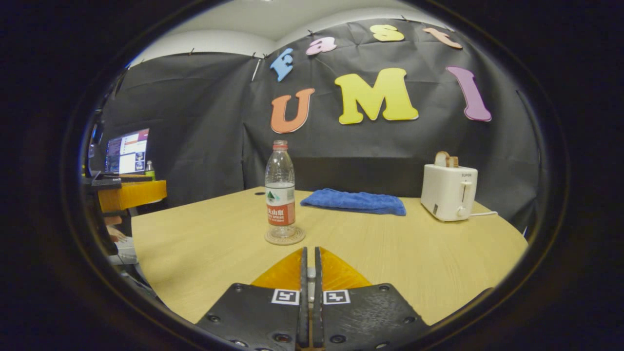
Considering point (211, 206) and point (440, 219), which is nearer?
point (440, 219)

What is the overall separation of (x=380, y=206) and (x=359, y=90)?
59.9 centimetres

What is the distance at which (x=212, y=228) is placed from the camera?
32.9cm

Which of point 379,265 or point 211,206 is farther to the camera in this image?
point 211,206

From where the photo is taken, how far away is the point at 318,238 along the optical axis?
0.312 metres

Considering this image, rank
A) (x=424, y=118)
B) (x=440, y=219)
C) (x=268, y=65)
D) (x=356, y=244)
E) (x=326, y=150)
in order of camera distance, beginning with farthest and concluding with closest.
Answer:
1. (x=268, y=65)
2. (x=326, y=150)
3. (x=424, y=118)
4. (x=440, y=219)
5. (x=356, y=244)

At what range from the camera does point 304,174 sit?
0.786 metres

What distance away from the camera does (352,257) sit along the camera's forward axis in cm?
23.5

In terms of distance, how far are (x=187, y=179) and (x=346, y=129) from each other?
101.1 centimetres

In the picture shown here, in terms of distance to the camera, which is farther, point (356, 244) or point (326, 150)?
point (326, 150)

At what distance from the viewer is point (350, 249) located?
259 millimetres

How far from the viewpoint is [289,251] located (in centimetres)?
26.1

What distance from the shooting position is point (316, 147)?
74.6cm

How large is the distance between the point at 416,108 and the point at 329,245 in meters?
0.637

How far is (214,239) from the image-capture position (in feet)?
0.908

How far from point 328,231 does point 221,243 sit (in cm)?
24.9

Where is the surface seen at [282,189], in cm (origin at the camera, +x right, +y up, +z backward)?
(-6.0, -2.1, -28.7)

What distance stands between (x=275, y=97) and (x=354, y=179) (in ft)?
2.679

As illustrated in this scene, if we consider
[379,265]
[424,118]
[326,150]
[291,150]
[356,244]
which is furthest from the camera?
[291,150]

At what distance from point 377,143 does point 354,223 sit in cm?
40.0

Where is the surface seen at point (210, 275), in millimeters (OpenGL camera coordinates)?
(-162, -171, -156)

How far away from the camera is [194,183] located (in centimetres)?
80.4

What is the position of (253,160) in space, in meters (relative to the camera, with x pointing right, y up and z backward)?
(-0.414, 0.149, -1.006)
